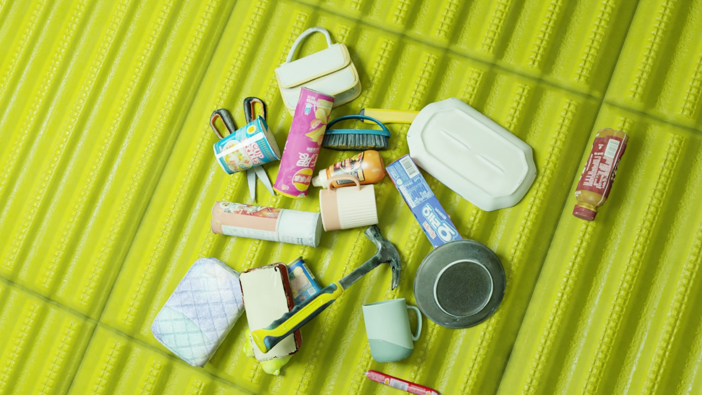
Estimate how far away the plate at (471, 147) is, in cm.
99.2
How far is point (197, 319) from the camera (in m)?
0.965
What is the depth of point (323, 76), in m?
1.016
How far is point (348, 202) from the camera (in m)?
0.942
